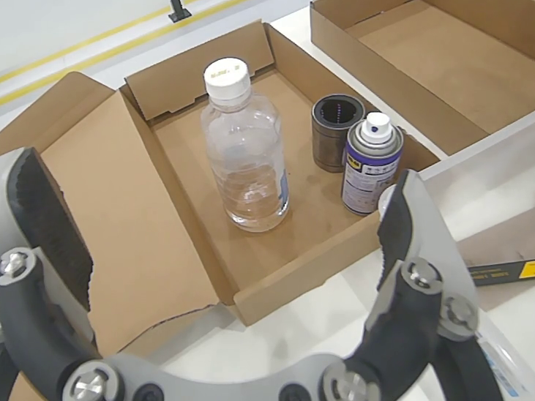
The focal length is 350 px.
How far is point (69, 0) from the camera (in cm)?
213.9
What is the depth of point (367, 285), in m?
0.304
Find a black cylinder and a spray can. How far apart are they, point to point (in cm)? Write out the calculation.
Black cylinder: pixel (333, 129), depth ≈ 33.3 cm
Spray can: pixel (372, 173), depth ≈ 29.1 cm
Offset in the image plane ≈ 4.4 cm
Depth offset = 33.3 − 29.1 = 4.2 cm
Total distance = √(offset in the image plane² + depth offset²) = √(4.4² + 4.2²) = 6.1 cm
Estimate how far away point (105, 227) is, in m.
0.331
